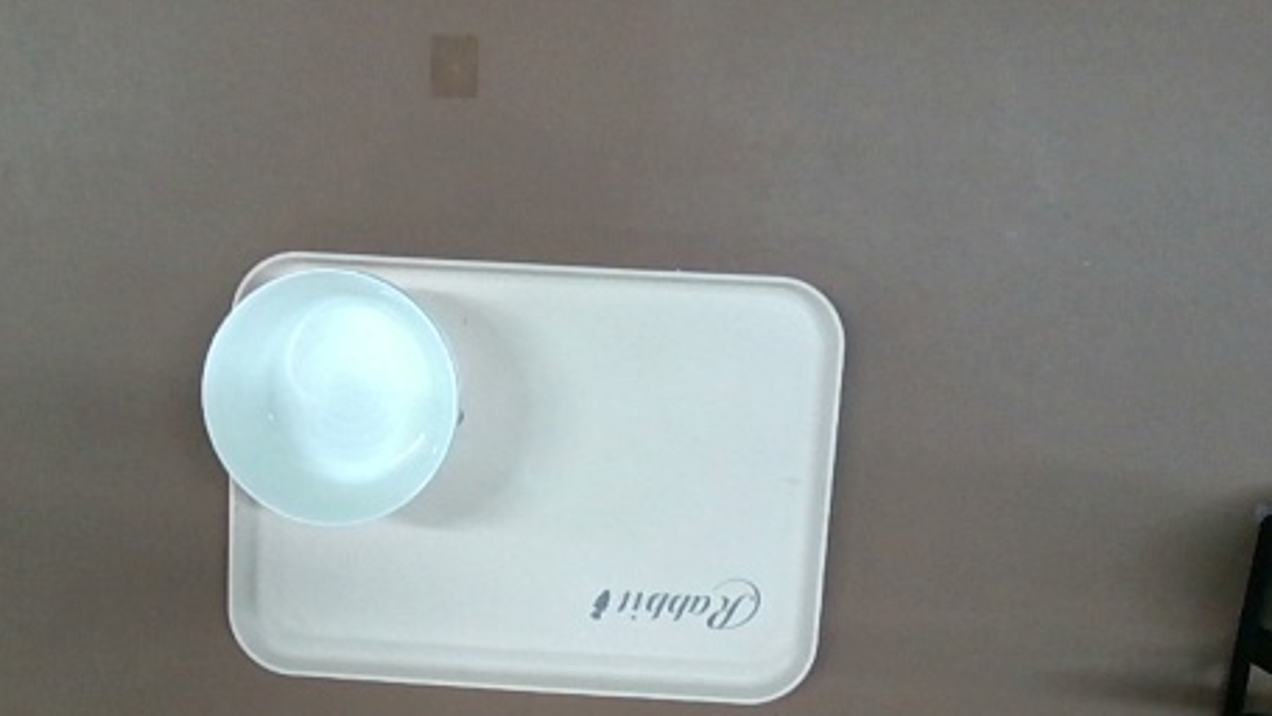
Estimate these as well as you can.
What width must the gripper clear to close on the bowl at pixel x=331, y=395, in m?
about 0.118 m
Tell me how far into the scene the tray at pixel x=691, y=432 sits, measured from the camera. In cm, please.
about 55.3 cm
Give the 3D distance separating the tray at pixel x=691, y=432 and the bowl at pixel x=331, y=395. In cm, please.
about 18.3 cm
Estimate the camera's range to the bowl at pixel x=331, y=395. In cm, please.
about 54.3 cm
